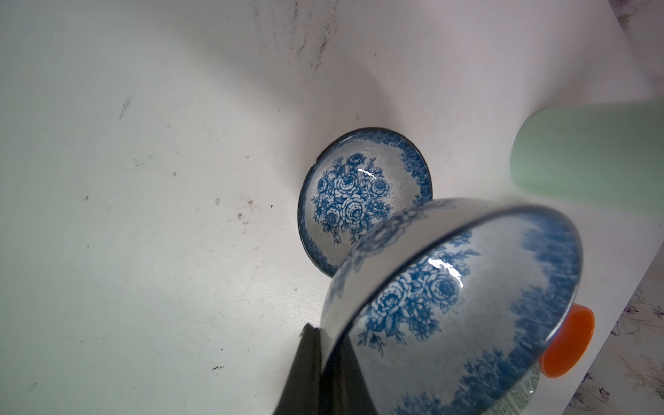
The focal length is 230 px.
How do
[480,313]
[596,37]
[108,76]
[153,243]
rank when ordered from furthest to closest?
[596,37] → [153,243] → [108,76] → [480,313]

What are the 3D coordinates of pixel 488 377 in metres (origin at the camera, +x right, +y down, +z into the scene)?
(0.081, 0.083, 0.124)

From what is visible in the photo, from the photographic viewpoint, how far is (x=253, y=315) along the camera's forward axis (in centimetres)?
23.6

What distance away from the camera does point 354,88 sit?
216mm

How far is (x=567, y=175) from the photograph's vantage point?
25.2cm

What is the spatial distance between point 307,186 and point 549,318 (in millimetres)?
147

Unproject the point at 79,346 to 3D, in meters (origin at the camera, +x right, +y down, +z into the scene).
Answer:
(-0.210, 0.108, 0.192)

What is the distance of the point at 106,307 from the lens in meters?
0.19

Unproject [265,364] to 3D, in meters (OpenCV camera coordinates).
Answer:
(-0.072, 0.159, 0.255)

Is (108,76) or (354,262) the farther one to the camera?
(108,76)

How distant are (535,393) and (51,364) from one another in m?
0.74

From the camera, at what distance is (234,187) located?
202 mm

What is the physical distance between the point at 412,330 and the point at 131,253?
21.8 cm

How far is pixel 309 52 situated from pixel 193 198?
0.496ft

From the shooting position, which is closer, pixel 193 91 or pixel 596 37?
pixel 193 91

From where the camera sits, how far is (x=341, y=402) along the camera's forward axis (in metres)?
0.06

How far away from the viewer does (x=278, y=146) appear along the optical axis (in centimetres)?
20.6

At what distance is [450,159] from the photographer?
0.27m

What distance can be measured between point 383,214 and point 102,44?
0.23 meters

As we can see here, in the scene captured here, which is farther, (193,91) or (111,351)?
(111,351)

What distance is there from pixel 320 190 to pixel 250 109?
8.5 centimetres

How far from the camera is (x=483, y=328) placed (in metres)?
0.13

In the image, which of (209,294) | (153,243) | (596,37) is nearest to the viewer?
(153,243)
